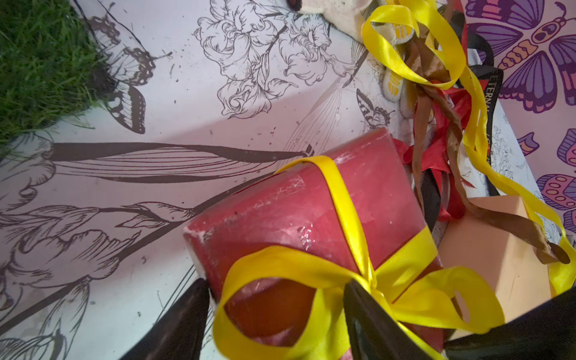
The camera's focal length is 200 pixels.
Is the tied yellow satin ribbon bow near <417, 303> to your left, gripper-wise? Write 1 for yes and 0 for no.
0
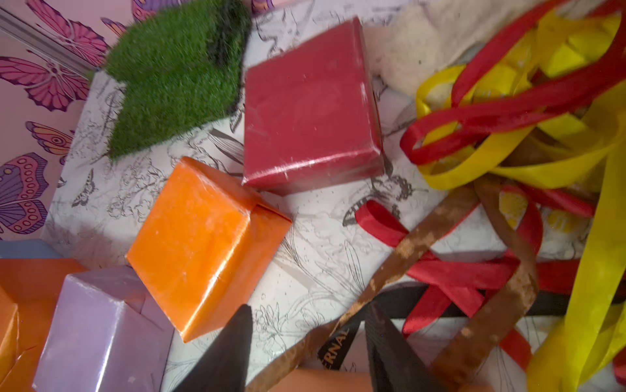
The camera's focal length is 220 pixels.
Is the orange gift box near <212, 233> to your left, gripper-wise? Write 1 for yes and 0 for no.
1
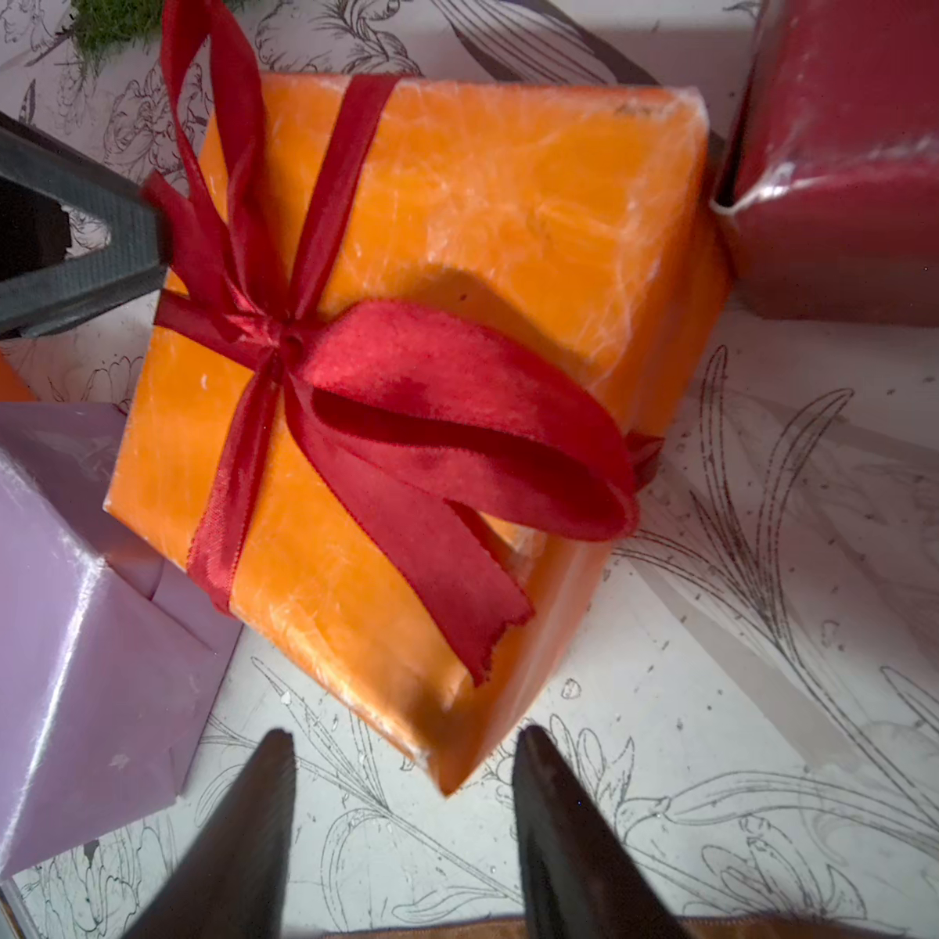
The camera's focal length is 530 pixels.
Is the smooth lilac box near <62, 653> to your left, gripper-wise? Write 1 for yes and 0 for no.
1
